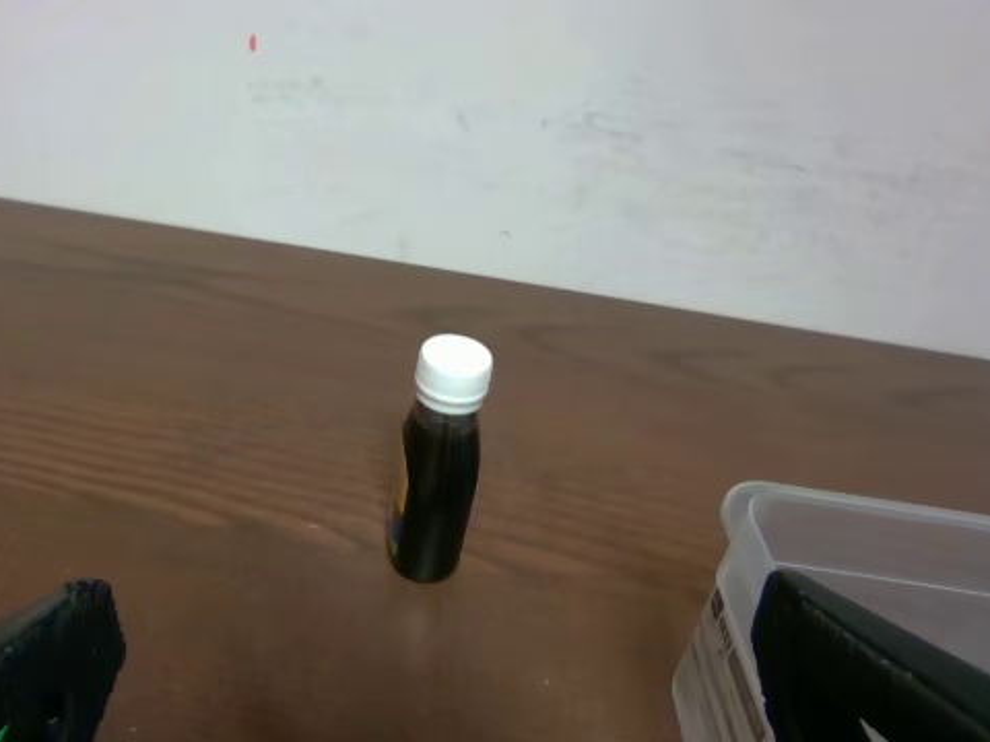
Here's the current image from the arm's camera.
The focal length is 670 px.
Quick one: in the image, is the container @ (964,576) right of the white cap @ (454,361) or left of it?
Right.
For the container @ (964,576) to reach the white cap @ (454,361), which vertical direction in the image does it need to move?
Up.
Going by the photo, to move the dark bottle to where the container @ (964,576) is, would you go right or left?
Right.
On the screen, to get to the container @ (964,576), which vertical direction does the dark bottle need to take?
Down.
